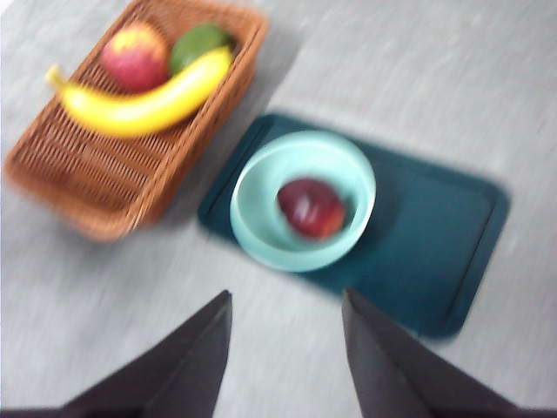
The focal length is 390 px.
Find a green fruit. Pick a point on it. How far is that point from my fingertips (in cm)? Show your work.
Where the fingertips would meet: pixel (288, 302), depth ≈ 12.3 cm
Green fruit: pixel (198, 44), depth ≈ 41.8 cm
Forward = object depth - fingertip depth = 41.8 - 12.3 = 29.5 cm
Right of the fingertips ≈ -9.3 cm
Down from the fingertips ≈ -20.2 cm
Total distance = √(forward² + right² + down²) = √(29.5² + (-9.3)² + (-20.2)²) = 36.9 cm
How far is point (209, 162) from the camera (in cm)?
43.5
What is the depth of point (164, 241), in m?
0.406
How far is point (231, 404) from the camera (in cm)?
32.9
